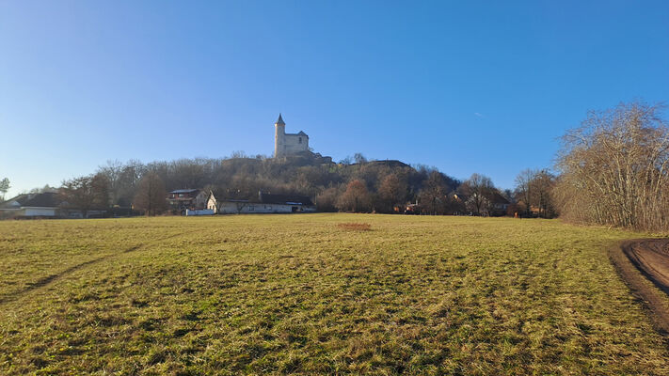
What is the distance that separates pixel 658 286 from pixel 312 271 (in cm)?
900

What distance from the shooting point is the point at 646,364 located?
3.84 metres

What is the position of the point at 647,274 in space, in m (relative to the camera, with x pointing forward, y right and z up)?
(8.98, 9.43, -2.59)

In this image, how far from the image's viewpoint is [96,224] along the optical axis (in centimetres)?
3014

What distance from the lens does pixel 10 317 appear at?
5.49 meters

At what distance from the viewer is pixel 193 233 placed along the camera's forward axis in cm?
2130

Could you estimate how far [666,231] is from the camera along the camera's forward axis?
68.3 feet

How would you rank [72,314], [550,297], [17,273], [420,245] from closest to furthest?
[72,314] → [550,297] → [17,273] → [420,245]

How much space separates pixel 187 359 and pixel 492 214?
83.7 metres

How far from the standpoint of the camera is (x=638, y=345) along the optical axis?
14.3ft

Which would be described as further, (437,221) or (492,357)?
(437,221)

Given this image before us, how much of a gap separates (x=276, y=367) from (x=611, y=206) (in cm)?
3313

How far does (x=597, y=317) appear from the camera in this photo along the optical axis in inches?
213

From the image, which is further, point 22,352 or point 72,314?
point 72,314

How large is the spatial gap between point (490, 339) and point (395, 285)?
10.5 ft

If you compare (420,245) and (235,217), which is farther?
(235,217)

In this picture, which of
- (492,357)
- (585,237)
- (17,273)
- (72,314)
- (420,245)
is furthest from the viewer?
(585,237)

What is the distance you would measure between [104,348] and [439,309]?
18.1 ft

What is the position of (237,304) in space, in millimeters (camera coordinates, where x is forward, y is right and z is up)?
(6152, -1998, -2395)

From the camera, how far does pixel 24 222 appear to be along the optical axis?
118 feet

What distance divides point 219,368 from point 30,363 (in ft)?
8.17

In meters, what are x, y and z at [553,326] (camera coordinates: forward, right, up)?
(5.02, 3.68, -2.33)

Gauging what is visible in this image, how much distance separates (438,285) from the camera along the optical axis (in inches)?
298
